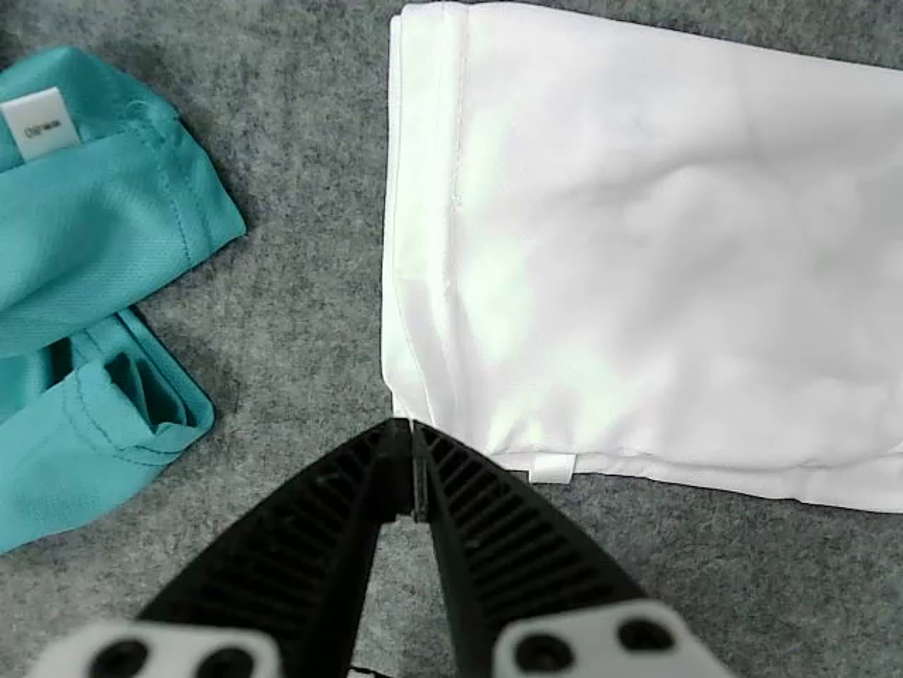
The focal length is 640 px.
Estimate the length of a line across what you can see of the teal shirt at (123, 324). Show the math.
Real size ≈ 13.2 cm
Endpoints: (123, 72), (123, 502)
Apparent size = 502 − 72 = 430 px
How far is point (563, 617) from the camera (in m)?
0.077
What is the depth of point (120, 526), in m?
0.232
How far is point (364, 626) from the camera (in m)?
0.236
